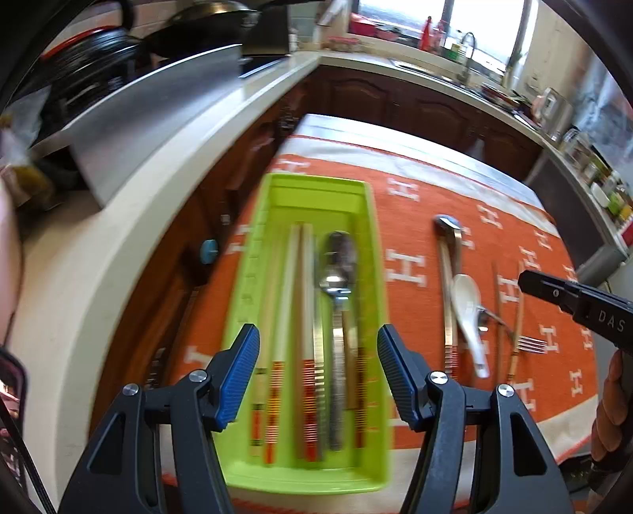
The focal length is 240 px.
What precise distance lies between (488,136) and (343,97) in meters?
0.662

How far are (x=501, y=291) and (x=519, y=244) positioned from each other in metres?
0.144

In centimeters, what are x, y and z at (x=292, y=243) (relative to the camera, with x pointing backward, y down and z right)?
(-26.3, -2.7, -2.4)

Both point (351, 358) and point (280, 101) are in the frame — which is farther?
point (280, 101)

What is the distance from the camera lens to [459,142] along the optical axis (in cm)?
82.6

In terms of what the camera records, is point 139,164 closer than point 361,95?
Yes

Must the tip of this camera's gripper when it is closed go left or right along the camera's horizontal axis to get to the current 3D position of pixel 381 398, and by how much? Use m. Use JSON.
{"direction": "right", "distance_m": 0.048}

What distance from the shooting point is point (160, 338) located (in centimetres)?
24.1

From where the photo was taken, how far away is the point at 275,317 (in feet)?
0.711

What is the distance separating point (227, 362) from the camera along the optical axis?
0.274 ft

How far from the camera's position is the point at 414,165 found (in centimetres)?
39.1

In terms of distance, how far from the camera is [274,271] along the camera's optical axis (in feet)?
0.798

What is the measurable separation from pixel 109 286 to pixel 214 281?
4.48 inches

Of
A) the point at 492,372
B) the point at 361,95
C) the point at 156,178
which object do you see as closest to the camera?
the point at 156,178

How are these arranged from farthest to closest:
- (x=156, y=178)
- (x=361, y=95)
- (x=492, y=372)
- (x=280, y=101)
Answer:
1. (x=361, y=95)
2. (x=280, y=101)
3. (x=492, y=372)
4. (x=156, y=178)

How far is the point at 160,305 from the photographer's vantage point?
24.0 cm

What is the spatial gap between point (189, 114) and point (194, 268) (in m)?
0.213

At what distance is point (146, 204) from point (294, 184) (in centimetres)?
16.7

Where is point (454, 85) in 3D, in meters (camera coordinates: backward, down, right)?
(-0.689, -0.781, 0.596)

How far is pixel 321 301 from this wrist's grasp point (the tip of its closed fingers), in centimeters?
9.9

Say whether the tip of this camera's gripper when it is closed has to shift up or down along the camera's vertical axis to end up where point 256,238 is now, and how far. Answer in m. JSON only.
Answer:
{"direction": "up", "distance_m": 0.063}

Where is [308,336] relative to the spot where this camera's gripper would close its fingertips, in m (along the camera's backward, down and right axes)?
(-0.078, 0.025, -0.006)

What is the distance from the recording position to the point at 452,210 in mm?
333

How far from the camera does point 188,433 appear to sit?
0.048 m

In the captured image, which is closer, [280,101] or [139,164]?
[139,164]

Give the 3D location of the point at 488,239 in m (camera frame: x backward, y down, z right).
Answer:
(-0.310, -0.047, 0.271)

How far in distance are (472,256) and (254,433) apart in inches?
13.02
